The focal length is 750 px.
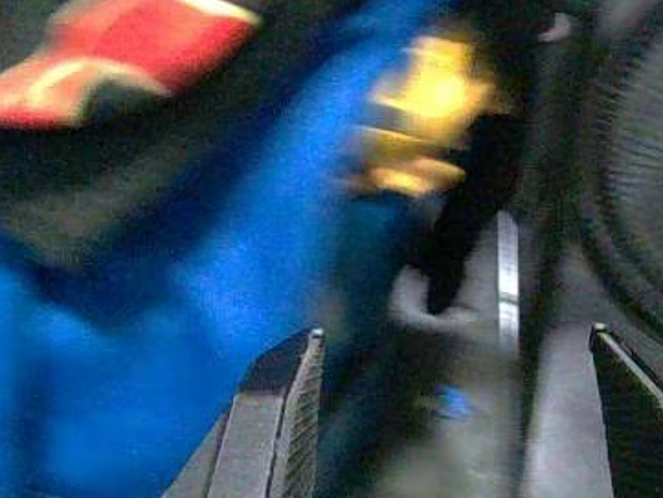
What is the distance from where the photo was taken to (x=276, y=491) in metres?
0.08

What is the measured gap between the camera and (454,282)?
0.52 metres

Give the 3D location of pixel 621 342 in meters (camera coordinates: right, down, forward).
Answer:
(0.040, 0.013, 0.100)

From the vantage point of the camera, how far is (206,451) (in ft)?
0.27

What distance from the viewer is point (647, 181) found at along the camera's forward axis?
540mm

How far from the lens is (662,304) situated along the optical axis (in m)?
0.57

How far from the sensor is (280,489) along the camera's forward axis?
0.08m

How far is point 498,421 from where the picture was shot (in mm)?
478

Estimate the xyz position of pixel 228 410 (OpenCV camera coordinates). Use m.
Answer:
(-0.012, 0.019, 0.086)

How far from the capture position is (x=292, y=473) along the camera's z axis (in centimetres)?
8.2

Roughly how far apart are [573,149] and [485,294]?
12.9 centimetres

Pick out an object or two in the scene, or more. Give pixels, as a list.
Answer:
- blue garment (65, 372)

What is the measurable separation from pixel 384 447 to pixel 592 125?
0.911 ft
